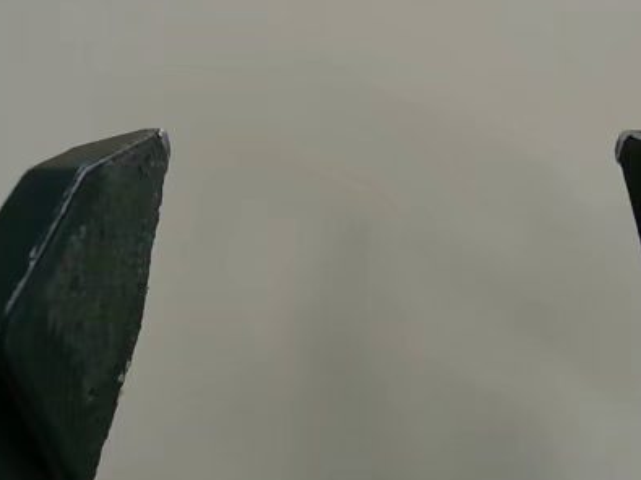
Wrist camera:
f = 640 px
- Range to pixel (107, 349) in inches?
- 3.1 inches
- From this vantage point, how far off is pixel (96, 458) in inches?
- 3.0 inches
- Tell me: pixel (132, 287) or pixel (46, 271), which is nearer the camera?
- pixel (46, 271)
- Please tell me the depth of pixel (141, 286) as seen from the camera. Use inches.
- 3.6 inches
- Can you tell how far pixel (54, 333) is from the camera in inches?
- 2.6 inches
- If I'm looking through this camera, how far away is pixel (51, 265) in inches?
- 2.5 inches
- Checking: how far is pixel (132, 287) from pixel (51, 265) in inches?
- 0.9 inches
